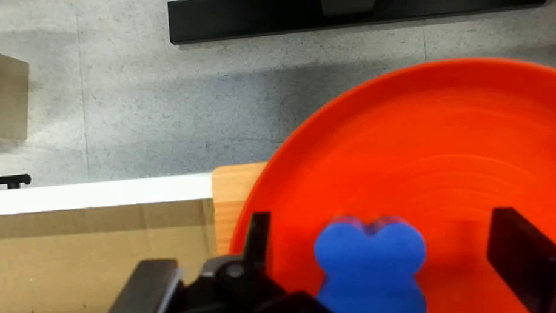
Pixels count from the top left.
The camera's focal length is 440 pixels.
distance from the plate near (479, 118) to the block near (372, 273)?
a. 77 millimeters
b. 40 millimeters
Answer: a
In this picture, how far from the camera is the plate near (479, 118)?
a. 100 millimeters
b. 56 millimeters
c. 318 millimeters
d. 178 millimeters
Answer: d
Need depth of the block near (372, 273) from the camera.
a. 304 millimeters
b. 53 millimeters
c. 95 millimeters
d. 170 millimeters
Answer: d
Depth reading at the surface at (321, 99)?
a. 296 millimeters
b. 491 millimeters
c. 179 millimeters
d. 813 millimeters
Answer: d
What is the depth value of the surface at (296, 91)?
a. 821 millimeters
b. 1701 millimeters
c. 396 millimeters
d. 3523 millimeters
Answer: a
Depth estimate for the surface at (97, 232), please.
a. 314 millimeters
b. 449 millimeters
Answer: a
